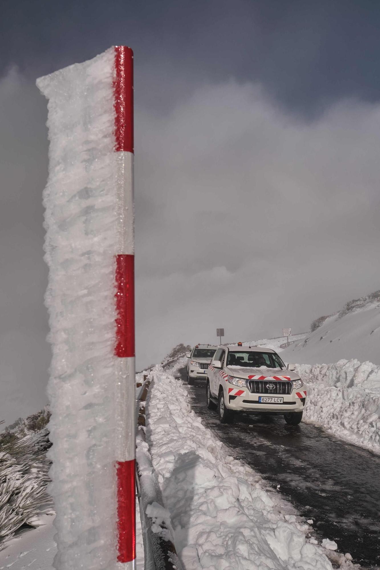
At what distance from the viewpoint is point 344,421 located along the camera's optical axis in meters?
8.80

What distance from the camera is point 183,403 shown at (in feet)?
34.7

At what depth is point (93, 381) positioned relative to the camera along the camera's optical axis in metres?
1.19

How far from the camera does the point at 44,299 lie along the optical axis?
4.10 ft

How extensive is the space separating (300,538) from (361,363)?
30.9 ft

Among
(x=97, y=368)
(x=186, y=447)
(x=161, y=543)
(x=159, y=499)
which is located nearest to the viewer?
(x=97, y=368)

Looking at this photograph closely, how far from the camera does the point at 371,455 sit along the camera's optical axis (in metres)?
6.82

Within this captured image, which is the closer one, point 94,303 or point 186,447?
point 94,303

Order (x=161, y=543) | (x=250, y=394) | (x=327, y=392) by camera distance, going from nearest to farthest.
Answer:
(x=161, y=543)
(x=250, y=394)
(x=327, y=392)

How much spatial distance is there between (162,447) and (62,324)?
4.68 meters

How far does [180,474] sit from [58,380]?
3.62 meters

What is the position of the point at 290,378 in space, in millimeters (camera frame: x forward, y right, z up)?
(8922, 2374, -2216)

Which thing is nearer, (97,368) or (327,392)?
(97,368)

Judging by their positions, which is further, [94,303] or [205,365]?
[205,365]

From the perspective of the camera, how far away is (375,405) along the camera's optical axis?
28.0 ft

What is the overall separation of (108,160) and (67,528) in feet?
3.83

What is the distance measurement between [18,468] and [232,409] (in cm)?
606

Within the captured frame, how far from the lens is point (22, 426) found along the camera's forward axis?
12.9 meters

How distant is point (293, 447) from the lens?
24.0ft

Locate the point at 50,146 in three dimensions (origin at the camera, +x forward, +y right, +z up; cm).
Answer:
(130, -48, 48)

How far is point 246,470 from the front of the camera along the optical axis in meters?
5.84

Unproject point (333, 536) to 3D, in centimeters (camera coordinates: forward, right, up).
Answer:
(393, 149, -261)

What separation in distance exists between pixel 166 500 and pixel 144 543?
1.69 m
